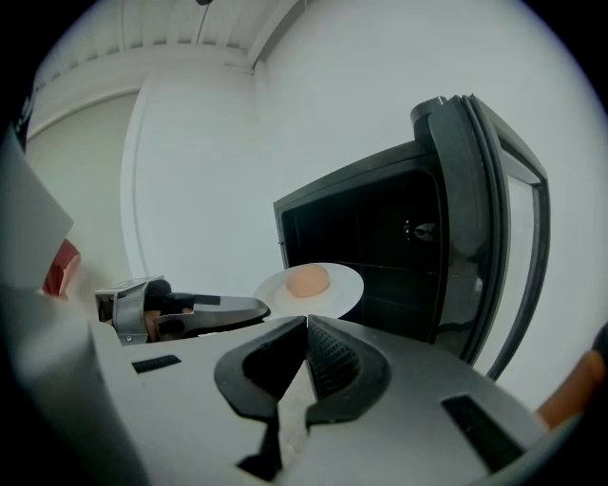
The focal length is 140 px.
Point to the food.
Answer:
(308, 280)

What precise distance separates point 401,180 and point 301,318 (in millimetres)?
182

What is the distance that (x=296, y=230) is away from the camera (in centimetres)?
39.0

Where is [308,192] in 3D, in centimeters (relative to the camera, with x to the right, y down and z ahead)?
(0.5, -9.8, 26.5)

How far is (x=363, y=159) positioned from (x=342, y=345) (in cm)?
20.2

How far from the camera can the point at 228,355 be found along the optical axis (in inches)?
1.88

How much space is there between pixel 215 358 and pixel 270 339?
30mm

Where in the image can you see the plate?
[348,289]

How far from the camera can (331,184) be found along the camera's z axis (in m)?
0.219

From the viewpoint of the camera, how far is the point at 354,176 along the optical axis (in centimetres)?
18.3

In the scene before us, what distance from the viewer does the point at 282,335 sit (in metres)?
0.075

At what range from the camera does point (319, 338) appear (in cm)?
8.4

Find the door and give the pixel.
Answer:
(489, 218)

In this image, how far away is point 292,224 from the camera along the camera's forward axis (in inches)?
15.00

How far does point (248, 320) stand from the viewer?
0.321 feet

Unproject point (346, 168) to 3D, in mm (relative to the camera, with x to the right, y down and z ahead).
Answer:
(59, -109, 191)
